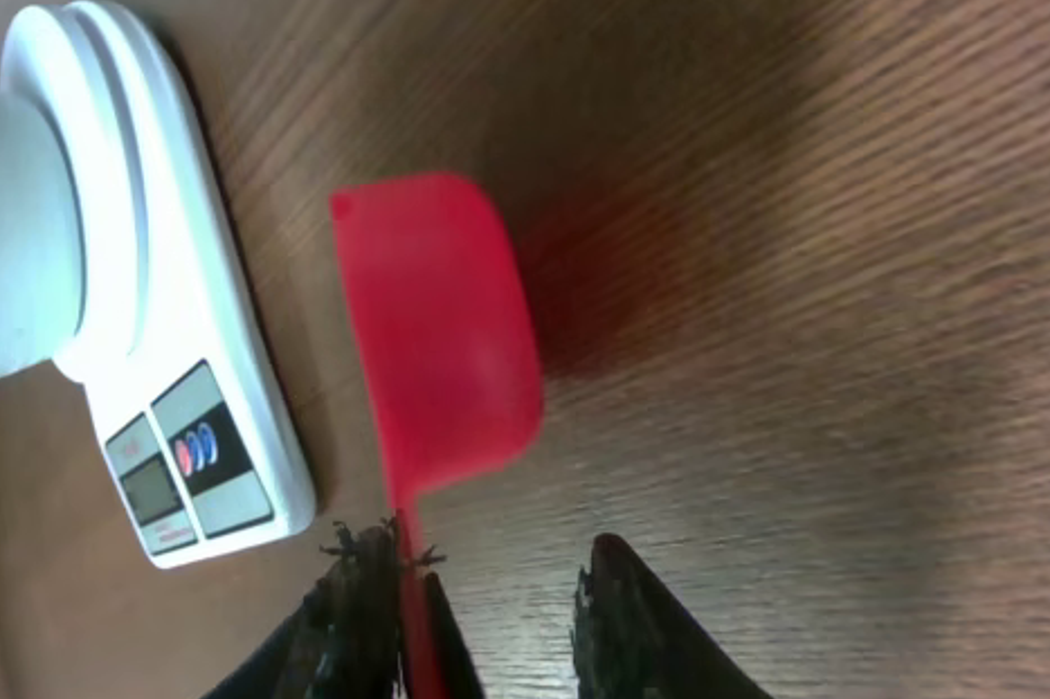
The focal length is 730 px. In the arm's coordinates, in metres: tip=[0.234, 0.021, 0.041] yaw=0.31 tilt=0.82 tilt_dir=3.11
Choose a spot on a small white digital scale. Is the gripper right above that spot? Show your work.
Small white digital scale: pixel (160, 353)
Going straight down, the gripper lands at: (706, 458)
Offset right in the image: about -0.202 m
Offset up in the image: about -0.015 m (measured in the arm's xy plane; from this camera angle, the point appears above the landing spot)
Image right, in the arm's axes = (cos(yaw), sin(yaw)) = (cos(0.31), sin(0.31)) = (0.952, 0.305)
Image up, in the arm's axes = (-sin(yaw), cos(yaw)) = (-0.305, 0.952)
Move = offset right * image right + offset up * image up = -0.202 * (0.952, 0.305) + (-0.015) * (-0.305, 0.952) = (-0.188, -0.076) m
New position = tip + move = (0.234, 0.021) + (-0.188, -0.076) = (0.046, -0.055) m
Length of the move = sqrt((-0.188)^2 + (-0.076)^2) = 0.203 m
Lined up (within 0.02 m)? 0.203 >= 0.02, so no
